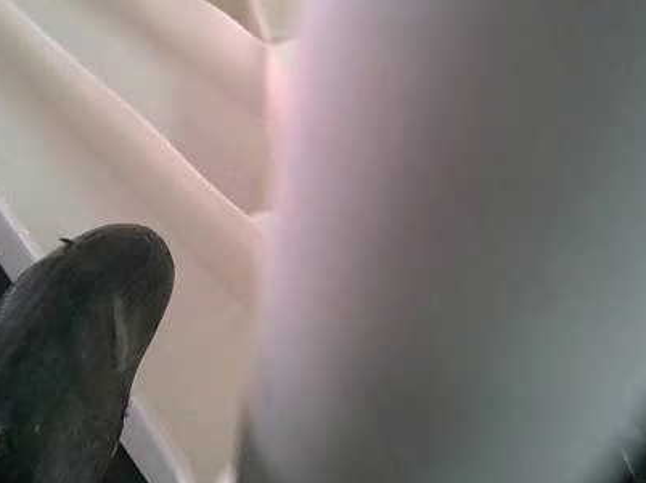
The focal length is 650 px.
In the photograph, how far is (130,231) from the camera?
0.088m

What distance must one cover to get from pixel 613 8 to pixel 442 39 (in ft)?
0.034

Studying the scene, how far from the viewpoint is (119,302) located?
78mm

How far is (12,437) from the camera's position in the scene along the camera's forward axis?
5.7 centimetres

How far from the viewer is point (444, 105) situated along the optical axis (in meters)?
0.042

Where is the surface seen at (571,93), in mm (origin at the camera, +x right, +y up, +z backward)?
(14, 8, -37)

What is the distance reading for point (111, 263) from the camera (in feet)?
0.258

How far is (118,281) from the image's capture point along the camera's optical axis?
7.9 cm

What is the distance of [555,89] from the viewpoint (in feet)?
0.121

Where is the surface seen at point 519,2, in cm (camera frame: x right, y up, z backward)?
(1.1, 1.4, -3.7)

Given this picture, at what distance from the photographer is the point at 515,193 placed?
0.040 meters

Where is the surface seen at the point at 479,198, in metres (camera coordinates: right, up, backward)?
(0.010, 0.003, -0.042)

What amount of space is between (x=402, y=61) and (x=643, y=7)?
0.051ft

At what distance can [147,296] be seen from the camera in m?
0.087
